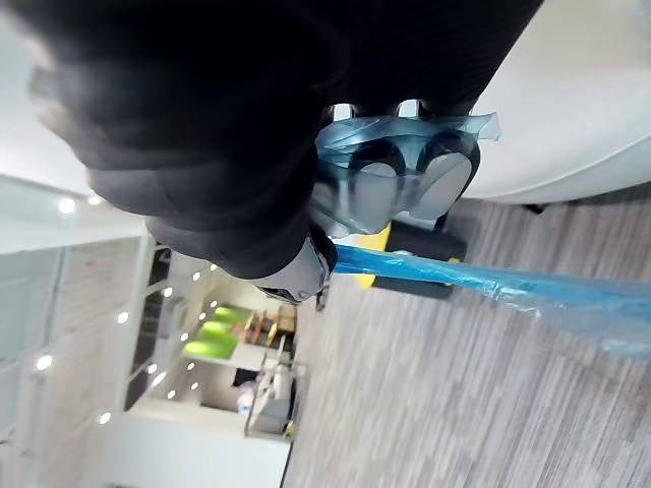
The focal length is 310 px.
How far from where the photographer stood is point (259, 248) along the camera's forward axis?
147mm

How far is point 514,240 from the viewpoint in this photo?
1063mm

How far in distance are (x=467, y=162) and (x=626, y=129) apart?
0.429 m

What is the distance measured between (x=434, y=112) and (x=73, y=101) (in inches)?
5.92

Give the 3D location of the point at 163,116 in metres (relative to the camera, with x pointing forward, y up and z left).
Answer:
(0.120, 0.055, 0.060)

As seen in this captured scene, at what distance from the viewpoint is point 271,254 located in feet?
0.504

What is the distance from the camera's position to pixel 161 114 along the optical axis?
0.120 meters

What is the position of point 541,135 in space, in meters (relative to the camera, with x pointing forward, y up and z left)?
(0.505, 0.199, -0.373)

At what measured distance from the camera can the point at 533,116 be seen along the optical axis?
0.528m

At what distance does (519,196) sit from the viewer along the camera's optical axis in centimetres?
66.1

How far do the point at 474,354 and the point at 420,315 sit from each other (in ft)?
1.732

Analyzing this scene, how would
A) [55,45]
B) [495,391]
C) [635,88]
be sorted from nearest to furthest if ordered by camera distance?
[55,45]
[635,88]
[495,391]

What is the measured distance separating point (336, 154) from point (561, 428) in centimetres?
96.2

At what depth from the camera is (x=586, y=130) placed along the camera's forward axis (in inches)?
17.08

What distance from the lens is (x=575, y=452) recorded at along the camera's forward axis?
68.6 cm

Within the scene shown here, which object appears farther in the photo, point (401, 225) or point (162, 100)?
point (401, 225)

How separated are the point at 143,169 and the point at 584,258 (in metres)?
1.005

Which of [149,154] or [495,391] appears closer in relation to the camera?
[149,154]

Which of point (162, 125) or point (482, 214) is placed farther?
point (482, 214)

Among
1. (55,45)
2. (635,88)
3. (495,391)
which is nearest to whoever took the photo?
(55,45)

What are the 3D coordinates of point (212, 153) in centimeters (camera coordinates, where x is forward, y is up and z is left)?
(11.2, 3.8, 3.8)

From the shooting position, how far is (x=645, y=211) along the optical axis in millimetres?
663

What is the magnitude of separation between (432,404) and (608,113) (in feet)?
4.070
